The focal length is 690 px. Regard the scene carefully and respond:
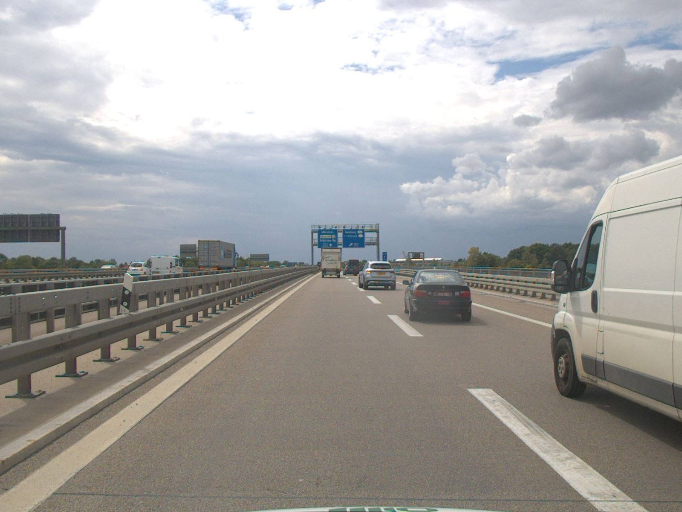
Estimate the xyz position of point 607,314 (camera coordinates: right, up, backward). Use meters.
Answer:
(2.68, -0.56, -6.88)

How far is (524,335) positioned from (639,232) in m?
8.62

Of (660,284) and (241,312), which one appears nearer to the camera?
(660,284)

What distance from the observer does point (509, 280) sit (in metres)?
38.5

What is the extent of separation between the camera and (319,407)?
24.0 feet

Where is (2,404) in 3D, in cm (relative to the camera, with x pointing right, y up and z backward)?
(-343, -143, -701)

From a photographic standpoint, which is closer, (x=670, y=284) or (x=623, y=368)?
(x=670, y=284)

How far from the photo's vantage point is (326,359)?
10794 mm

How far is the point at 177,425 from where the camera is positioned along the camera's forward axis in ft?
21.3

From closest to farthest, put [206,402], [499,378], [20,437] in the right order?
1. [20,437]
2. [206,402]
3. [499,378]

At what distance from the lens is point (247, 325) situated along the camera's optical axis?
54.8ft

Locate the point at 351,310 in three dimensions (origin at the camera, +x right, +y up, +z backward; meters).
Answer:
(0.34, -1.66, -22.09)

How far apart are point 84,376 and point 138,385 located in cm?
81

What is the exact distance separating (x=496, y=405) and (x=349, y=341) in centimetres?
616

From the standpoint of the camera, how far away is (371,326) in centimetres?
1651

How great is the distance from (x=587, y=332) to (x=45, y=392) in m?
5.93

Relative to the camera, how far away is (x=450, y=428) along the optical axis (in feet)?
21.3

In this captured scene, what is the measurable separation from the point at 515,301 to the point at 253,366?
790 inches

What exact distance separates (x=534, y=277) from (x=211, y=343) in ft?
67.1

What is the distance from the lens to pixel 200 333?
45.7 ft

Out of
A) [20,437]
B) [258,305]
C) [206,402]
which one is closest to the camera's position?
[20,437]

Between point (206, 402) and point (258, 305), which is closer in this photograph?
point (206, 402)

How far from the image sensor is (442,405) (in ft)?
24.4
